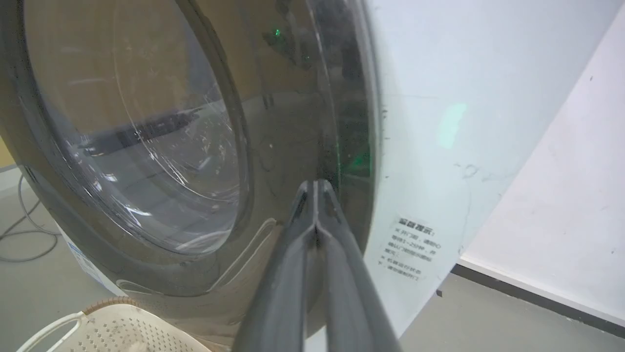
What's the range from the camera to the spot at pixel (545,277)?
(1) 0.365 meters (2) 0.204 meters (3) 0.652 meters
3
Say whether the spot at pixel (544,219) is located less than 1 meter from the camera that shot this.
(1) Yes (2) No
1
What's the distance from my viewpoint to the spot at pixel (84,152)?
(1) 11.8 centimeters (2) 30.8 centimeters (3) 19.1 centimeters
2
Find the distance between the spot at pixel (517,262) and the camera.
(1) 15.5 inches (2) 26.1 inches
2
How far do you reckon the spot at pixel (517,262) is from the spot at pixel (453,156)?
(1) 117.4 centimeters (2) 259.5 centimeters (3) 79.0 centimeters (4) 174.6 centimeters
3
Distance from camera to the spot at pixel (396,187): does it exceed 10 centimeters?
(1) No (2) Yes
2
